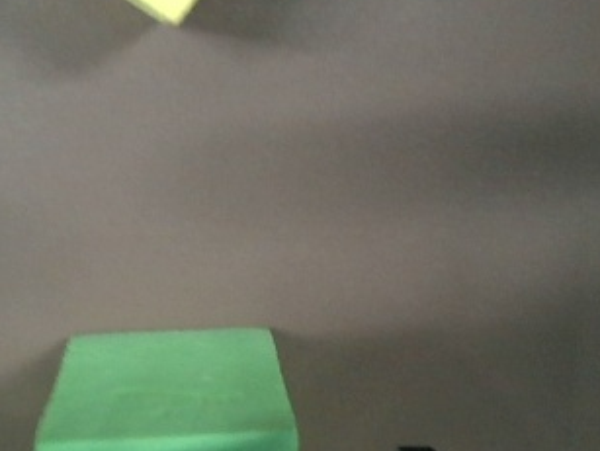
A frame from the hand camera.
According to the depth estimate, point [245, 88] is 21.2 cm from the camera.
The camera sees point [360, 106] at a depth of 22.0 cm.
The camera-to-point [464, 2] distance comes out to 21.8 cm.
